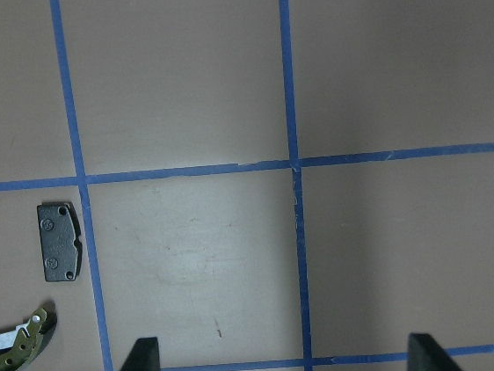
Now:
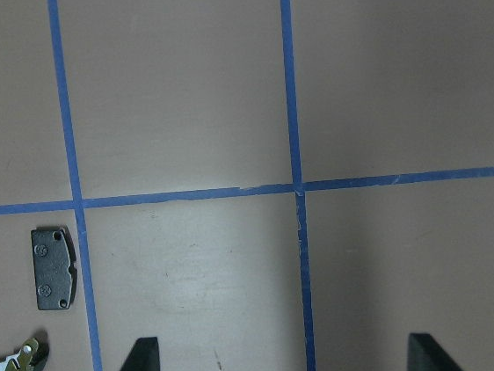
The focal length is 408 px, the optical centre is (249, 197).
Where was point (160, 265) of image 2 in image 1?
[162, 239]
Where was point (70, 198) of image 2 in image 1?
[74, 174]
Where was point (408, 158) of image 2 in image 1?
[401, 135]
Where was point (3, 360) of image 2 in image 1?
[13, 329]
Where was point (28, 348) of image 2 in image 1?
[37, 318]
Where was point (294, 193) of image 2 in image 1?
[290, 169]
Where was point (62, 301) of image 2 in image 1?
[69, 273]
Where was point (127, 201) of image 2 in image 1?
[129, 177]
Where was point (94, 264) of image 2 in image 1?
[98, 237]
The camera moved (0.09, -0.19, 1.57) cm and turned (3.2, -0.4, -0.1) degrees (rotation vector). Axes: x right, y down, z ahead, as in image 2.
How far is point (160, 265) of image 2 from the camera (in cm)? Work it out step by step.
Same point in image 1: (162, 239)
Lens distortion: small
Without the rotation = (162, 239) rotated by (-3.2, 0.4, 0.1) degrees = (164, 262)
Shift in x = 164 - 160 = 4 px, too small to triangulate
Estimated depth ≈ 45.1 cm
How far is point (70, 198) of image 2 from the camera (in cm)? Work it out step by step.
Same point in image 1: (74, 174)
Lens distortion: small
Without the rotation = (74, 174) rotated by (-3.2, 0.4, 0.1) degrees = (78, 197)
Shift in x = 78 - 70 = 8 px, too small to triangulate
Estimated depth ≈ 44.5 cm
